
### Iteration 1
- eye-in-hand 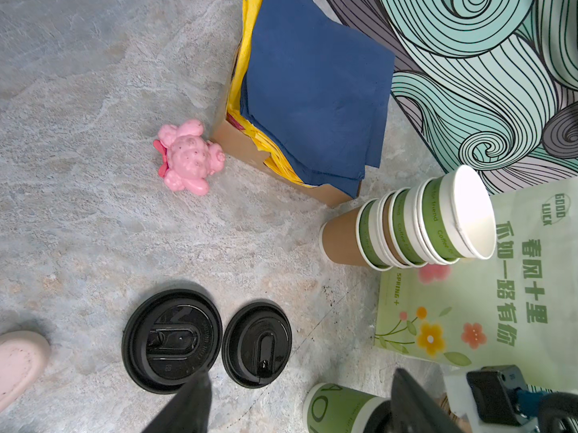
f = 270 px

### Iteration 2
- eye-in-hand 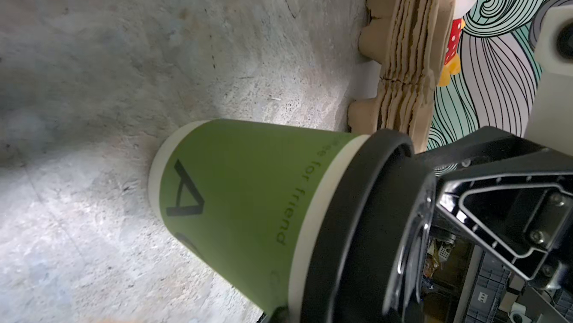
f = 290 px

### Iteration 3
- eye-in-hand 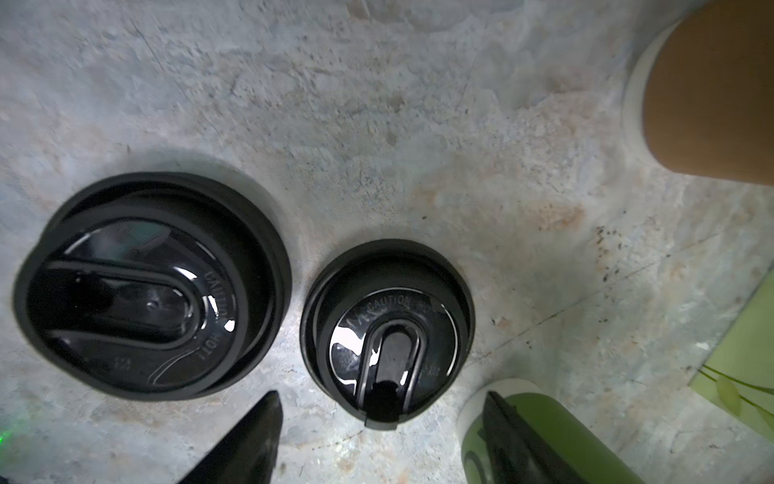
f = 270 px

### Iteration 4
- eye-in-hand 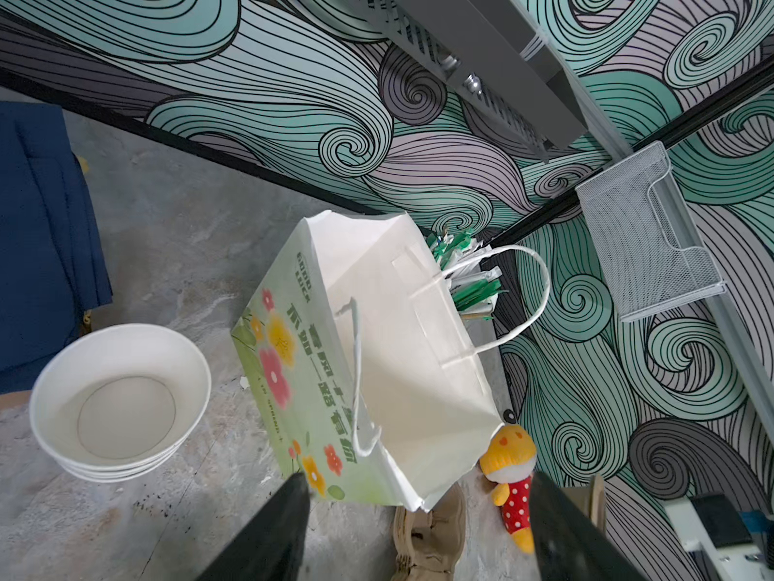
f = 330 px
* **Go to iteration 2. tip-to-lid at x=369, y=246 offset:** 0.5 inches to the right, 1.1 inches up, 0.1 inches forward
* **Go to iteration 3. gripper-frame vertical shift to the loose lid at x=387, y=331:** 0.1 inches up
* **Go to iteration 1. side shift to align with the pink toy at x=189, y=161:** 4.3 inches to the left
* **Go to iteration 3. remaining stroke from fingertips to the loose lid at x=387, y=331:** 1.2 inches
